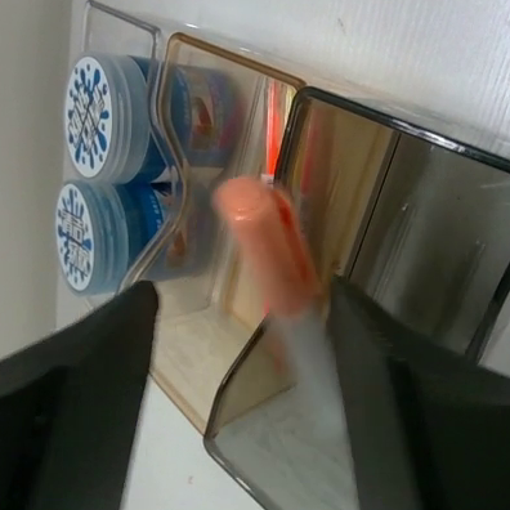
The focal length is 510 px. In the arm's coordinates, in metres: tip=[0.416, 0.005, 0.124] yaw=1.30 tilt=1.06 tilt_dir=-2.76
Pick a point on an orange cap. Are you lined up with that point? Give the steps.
Orange cap: pixel (256, 213)
Going straight down, the gripper lands at: (416, 250)
Offset right in the picture ~ -0.002 m
Offset up in the picture ~ 0.021 m
Picture right, in the arm's axes = (cos(yaw), sin(yaw)) = (cos(1.30), sin(1.30)) = (0.267, 0.964)
Picture up, in the arm's axes = (-sin(yaw), cos(yaw)) = (-0.964, 0.267)
Move = offset right * picture right + offset up * picture up = -0.002 * (0.267, 0.964) + 0.021 * (-0.964, 0.267) = (-0.021, 0.004) m
Goal = tip + move = (0.416, 0.005) + (-0.021, 0.004) = (0.395, 0.009) m
Distance to move = sqrt((-0.021)**2 + 0.004**2) = 0.021 m
Lined up (within 0.02 m)? 0.021 >= 0.02, so no
